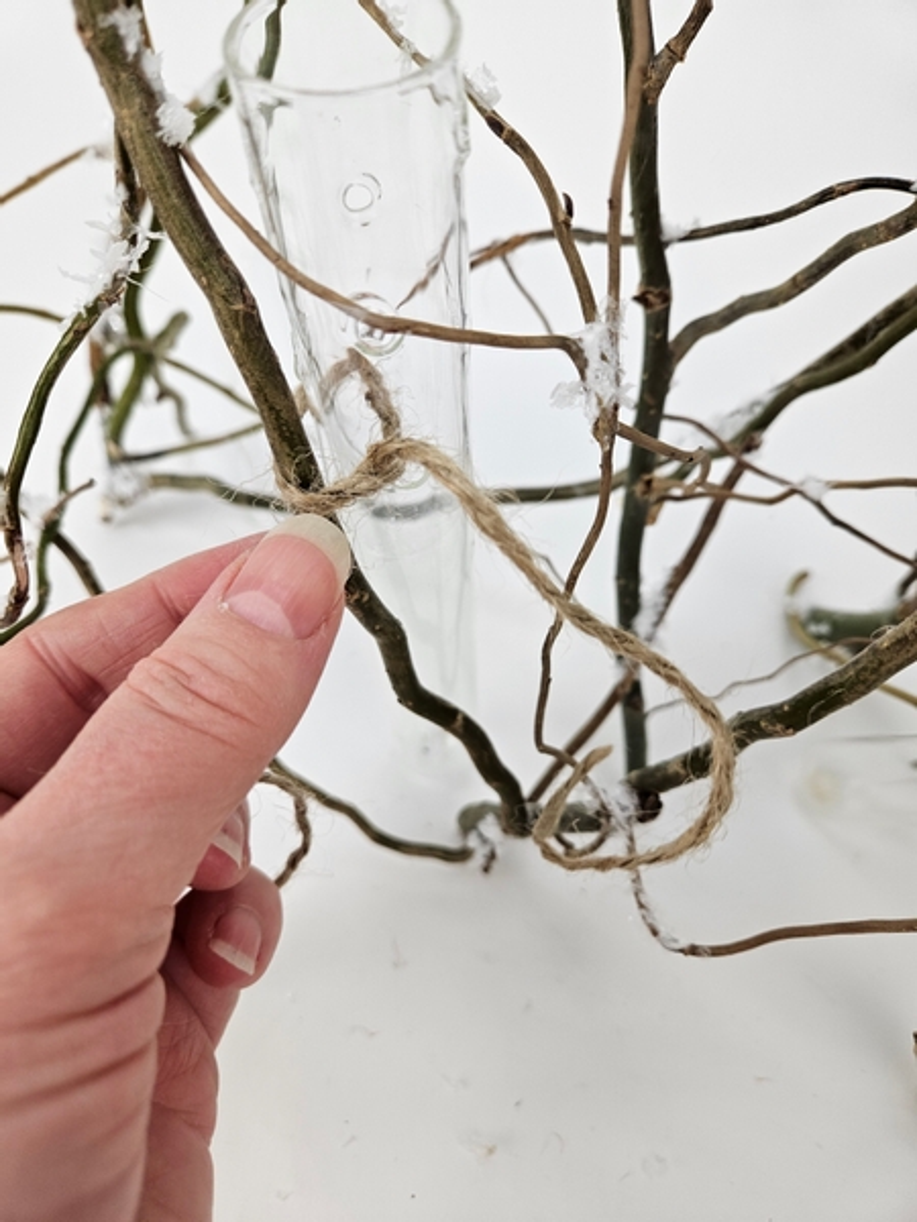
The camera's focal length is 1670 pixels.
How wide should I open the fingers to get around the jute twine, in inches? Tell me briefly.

Probably around 0.1 inches.

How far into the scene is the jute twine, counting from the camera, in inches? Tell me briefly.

Approximately 10.0 inches.

